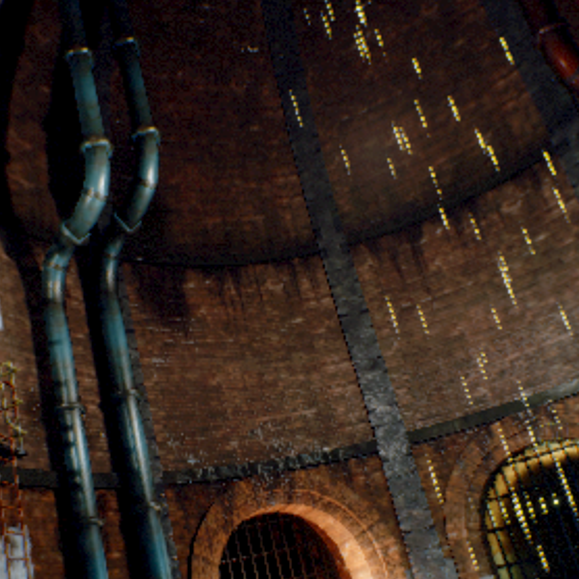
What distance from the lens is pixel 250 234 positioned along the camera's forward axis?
16349mm

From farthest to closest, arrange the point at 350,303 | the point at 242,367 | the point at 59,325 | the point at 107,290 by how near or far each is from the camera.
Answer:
the point at 350,303 → the point at 242,367 → the point at 107,290 → the point at 59,325

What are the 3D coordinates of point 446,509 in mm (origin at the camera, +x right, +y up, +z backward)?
(3232, -4587, -13347)

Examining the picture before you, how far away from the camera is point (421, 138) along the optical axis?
1682 cm

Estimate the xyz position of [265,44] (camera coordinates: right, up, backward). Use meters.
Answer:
(-0.64, 5.58, -17.13)

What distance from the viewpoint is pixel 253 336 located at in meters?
15.0

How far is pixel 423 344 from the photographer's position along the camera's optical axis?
1509 centimetres

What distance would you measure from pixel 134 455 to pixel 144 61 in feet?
30.2

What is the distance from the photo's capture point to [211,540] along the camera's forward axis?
39.4 ft

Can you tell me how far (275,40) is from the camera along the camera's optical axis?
17024mm

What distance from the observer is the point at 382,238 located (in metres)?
16.4

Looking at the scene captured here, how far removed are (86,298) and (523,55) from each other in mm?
10583

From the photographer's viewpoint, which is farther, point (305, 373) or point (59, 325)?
point (305, 373)

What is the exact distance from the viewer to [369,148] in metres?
17.1

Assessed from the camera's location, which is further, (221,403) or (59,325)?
(221,403)

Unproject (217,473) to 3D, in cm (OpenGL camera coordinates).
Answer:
(-146, -373, -1285)

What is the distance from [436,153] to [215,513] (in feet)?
32.2

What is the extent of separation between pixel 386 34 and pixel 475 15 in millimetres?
2005

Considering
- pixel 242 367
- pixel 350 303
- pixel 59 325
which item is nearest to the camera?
pixel 59 325

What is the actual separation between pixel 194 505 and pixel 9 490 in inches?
151

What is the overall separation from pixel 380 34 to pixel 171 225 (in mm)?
6667

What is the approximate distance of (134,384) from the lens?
40.7 ft
